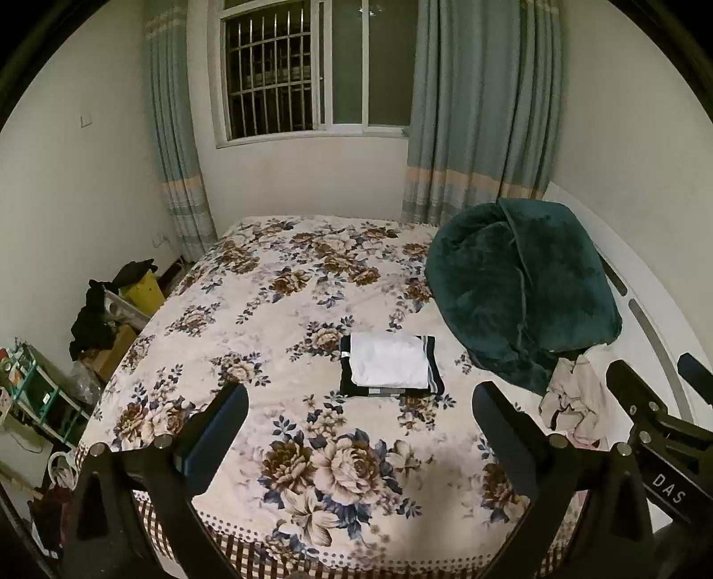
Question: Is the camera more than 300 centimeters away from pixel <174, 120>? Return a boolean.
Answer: False

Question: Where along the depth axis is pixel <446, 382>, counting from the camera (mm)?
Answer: Approx. 761 millimeters.

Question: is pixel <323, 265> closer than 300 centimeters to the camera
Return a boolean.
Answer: True

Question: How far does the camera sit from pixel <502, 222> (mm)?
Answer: Approx. 918 millimeters.

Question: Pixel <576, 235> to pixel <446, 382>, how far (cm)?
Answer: Approx. 72.8 centimeters.

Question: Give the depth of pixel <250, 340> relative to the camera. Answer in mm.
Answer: Approx. 852 millimeters.

